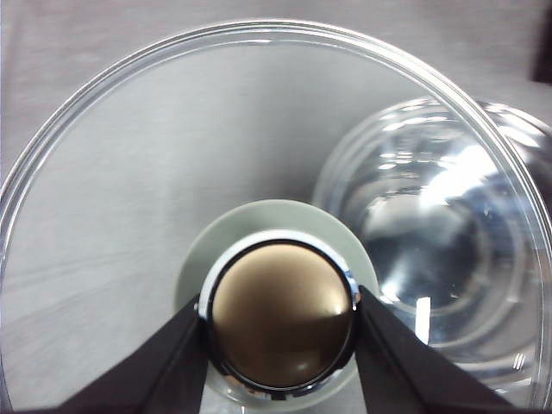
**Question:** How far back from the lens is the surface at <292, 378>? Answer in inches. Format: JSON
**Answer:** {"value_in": 4.1}

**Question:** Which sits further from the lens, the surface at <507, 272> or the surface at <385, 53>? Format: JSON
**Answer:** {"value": "surface at <507, 272>"}

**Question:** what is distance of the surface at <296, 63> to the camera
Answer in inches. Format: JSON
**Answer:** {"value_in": 21.0}

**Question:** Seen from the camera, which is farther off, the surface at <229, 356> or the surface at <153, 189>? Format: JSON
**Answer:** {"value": "surface at <153, 189>"}

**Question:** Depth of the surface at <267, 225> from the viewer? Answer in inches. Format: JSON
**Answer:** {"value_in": 4.7}

